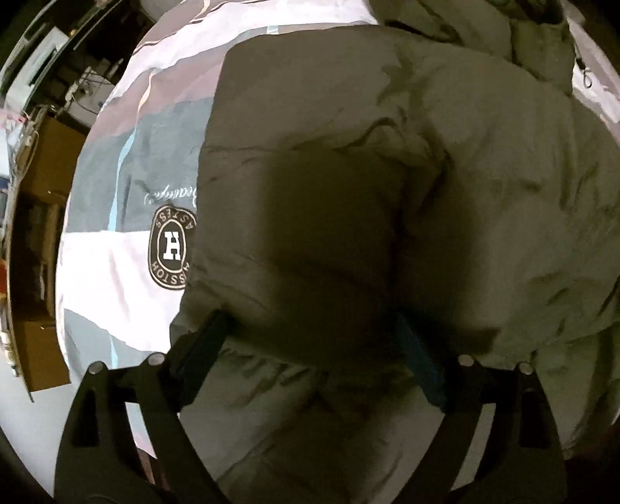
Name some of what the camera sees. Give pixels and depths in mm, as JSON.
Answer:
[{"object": "bed cover", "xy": [116, 256], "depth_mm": 194}, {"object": "round badge", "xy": [171, 248], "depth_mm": 188}, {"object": "big puffy jacket", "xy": [407, 175], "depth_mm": 100}]

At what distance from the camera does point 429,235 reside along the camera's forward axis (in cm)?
9.9

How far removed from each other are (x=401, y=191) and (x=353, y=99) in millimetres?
51

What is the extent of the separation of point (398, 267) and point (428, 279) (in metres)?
0.016

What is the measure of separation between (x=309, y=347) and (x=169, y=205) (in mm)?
180

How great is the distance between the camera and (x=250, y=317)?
103mm

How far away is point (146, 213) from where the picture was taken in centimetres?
19.3

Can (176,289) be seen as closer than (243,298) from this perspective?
No

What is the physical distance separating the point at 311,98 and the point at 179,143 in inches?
6.30

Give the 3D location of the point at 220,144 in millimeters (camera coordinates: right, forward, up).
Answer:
(-48, 112, 54)

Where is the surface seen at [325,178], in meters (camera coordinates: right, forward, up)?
(0.006, 0.099, 0.029)

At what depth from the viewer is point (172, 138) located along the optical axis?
194mm

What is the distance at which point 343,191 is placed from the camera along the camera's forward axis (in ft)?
0.324

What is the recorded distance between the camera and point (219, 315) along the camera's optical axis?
0.320 ft

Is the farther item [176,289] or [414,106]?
[176,289]

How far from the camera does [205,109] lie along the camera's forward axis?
191 mm

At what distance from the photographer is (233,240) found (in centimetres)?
10.6
